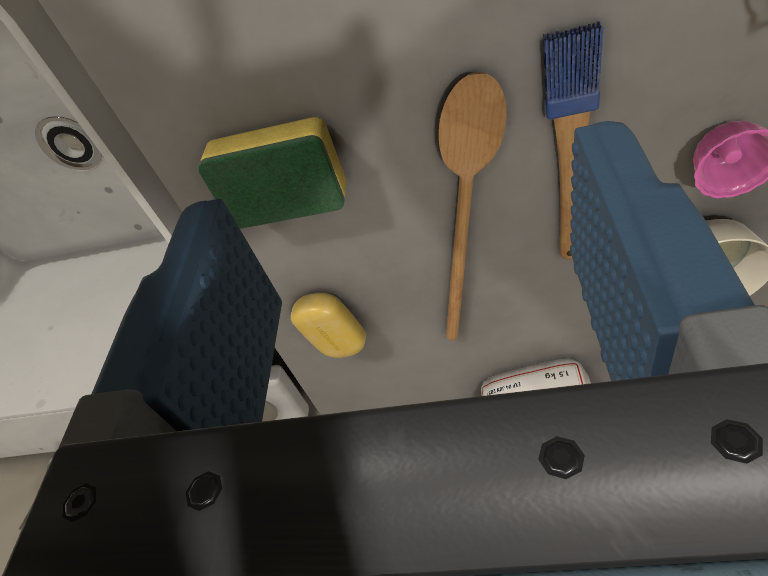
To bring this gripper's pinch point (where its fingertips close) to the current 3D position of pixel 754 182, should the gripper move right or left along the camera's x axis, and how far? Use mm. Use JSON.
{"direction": "right", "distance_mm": 270}

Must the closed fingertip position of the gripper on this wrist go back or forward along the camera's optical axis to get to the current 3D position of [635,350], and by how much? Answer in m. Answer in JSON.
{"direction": "back", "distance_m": 0.042}

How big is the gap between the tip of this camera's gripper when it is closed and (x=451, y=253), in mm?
372

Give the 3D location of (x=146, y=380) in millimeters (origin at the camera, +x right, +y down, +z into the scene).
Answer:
(-40, 16, 92)

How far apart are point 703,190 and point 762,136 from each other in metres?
0.052

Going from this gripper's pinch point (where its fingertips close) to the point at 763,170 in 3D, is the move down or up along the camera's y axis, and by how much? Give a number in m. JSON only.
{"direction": "up", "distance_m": 0.071}

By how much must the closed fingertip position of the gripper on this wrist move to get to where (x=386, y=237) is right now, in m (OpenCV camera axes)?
(-0.003, -0.030, 0.353)

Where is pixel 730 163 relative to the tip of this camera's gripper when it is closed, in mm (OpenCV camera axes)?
(250, -77, 270)

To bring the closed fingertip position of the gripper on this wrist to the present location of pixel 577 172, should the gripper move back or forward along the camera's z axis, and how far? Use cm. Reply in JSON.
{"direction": "back", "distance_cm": 2.1}

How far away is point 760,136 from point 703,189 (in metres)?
0.051

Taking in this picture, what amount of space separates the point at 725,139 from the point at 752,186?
0.185ft

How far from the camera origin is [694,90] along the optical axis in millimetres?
378

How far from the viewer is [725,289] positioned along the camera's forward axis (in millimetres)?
76

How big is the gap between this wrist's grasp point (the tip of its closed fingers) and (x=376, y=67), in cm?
27.2

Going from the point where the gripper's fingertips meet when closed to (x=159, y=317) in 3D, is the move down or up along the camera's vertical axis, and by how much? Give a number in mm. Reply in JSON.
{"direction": "down", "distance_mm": 20}

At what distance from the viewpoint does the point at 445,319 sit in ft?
1.871

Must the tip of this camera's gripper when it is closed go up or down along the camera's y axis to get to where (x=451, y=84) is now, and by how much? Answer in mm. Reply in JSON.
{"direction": "up", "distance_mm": 126}

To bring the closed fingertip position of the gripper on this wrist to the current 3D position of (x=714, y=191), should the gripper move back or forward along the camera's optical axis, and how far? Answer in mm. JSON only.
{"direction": "forward", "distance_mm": 282}

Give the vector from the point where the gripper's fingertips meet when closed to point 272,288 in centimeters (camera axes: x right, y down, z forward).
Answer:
(-3.4, 1.5, 1.3)

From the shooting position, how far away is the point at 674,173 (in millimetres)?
430
